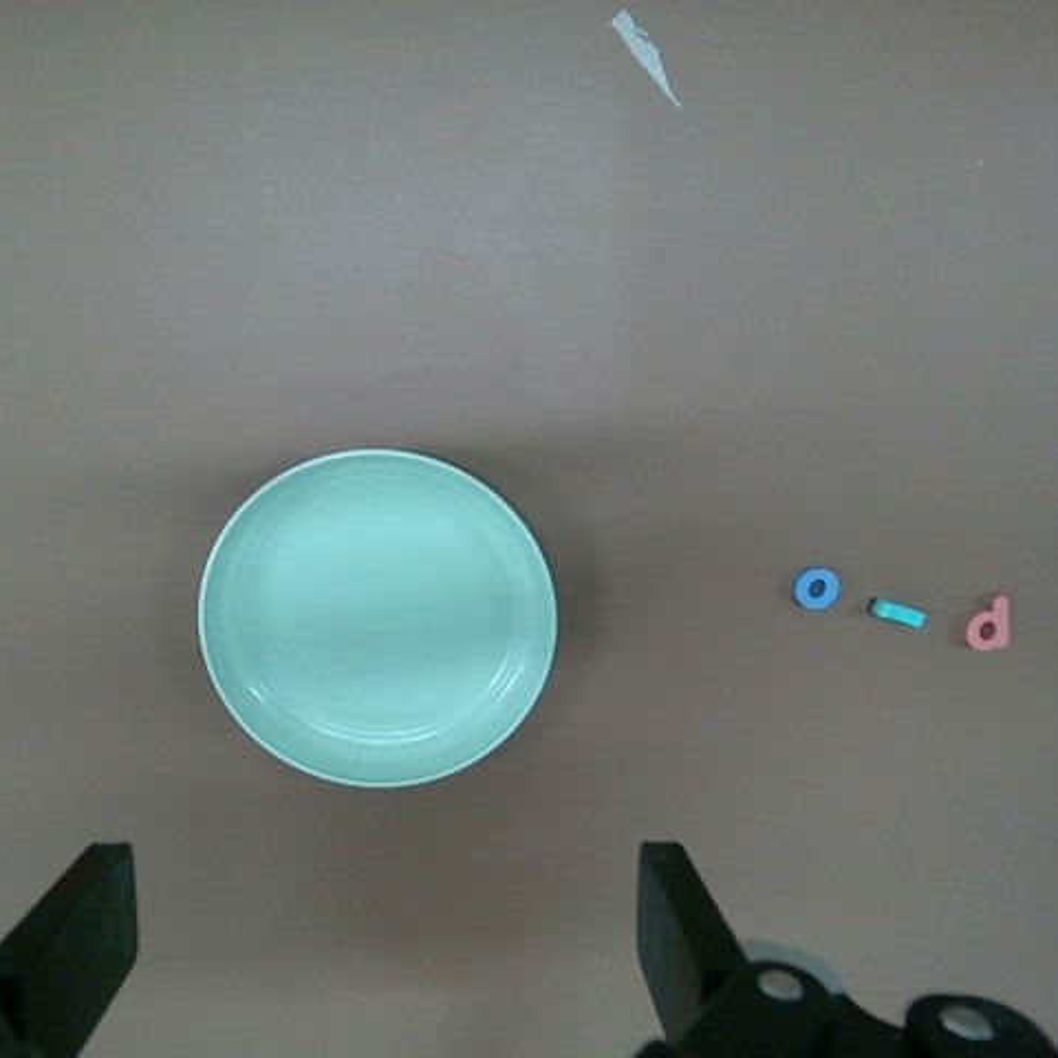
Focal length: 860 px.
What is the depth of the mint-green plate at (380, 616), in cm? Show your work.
Physical span ≈ 19.9 cm
Opposite edges: (199, 618), (556, 618)
Span in pixels = 556 - 199 = 357 px
Depth = focal length * physical span / span in pixels = 860 * 19.9 / 357 = 47.9 cm
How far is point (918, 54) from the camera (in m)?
0.431
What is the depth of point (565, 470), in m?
0.481
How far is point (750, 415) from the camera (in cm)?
47.4
